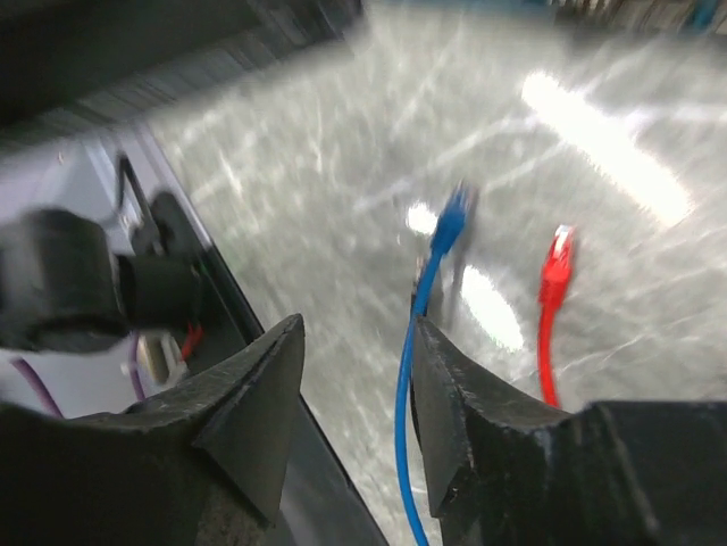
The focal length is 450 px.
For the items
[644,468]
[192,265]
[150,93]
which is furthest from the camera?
[192,265]

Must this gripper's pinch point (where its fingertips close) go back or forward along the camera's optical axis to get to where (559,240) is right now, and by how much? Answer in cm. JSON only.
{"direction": "forward", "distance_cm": 7.7}

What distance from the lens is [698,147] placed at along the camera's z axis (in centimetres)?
20.0

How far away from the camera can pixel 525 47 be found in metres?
0.24

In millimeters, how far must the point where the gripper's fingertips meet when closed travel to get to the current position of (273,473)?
56

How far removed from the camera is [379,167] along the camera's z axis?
0.955 feet

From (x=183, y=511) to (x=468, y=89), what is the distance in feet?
0.84

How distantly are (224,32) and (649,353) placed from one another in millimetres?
217

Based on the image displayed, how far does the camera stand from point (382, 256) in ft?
0.94

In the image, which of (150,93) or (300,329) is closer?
(150,93)

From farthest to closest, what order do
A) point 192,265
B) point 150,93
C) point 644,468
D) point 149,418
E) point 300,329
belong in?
point 192,265 → point 300,329 → point 150,93 → point 149,418 → point 644,468

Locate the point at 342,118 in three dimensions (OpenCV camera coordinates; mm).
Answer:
(-21, -105, 309)

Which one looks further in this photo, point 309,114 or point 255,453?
point 309,114

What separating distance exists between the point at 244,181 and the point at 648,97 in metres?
0.28

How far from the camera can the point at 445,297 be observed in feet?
0.86

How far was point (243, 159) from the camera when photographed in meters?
0.36

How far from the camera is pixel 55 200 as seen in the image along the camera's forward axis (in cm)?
53.3

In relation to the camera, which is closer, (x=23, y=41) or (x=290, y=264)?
(x=23, y=41)

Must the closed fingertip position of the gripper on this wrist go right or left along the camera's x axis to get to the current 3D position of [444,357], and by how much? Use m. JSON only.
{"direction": "right", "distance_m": 0.022}

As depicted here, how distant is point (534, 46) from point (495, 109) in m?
0.04

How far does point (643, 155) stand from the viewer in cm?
21.1

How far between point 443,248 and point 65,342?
0.778 feet

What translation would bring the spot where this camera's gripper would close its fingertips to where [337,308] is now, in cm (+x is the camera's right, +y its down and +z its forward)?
(-1.8, 0.7, 15.6)

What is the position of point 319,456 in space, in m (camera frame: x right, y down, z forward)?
(-0.036, 0.128, 0.307)

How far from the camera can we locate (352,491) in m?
0.29

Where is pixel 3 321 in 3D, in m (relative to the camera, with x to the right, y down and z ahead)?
(-0.207, 0.028, 0.248)

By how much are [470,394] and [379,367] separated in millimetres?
208
